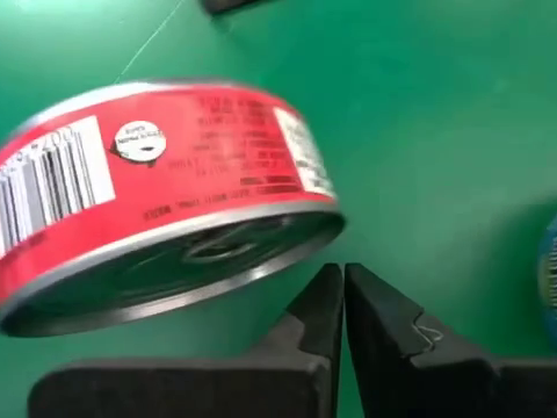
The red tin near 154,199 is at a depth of 6.5 centimeters.
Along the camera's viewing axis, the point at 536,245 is 13.2 centimeters out.
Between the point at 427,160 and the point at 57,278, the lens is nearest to the point at 57,278.
